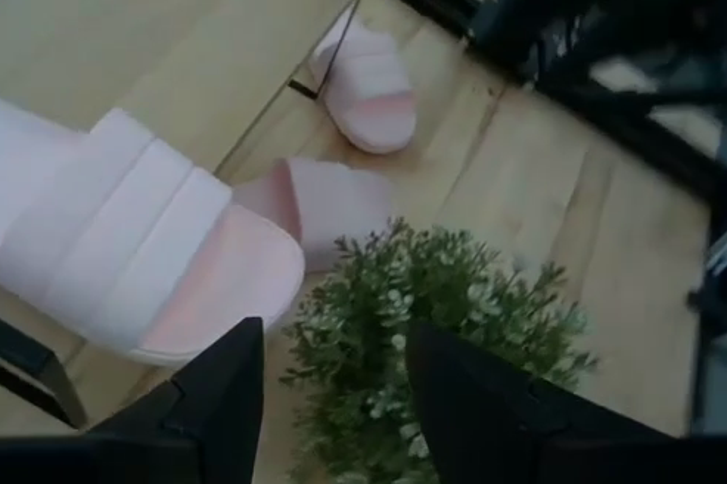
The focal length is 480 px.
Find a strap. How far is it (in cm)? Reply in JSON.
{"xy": [49, 226], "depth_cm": 20.1}
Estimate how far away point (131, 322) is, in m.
0.213
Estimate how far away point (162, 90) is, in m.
0.328
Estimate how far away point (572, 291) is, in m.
0.531
